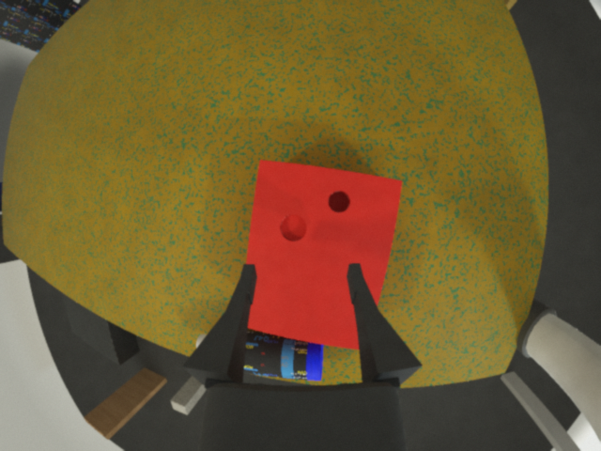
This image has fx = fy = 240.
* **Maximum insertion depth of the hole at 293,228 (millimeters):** 7
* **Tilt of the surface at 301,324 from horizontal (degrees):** 0
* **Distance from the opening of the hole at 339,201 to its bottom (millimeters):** 21
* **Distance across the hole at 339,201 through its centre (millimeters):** 19
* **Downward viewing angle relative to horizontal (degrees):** 80
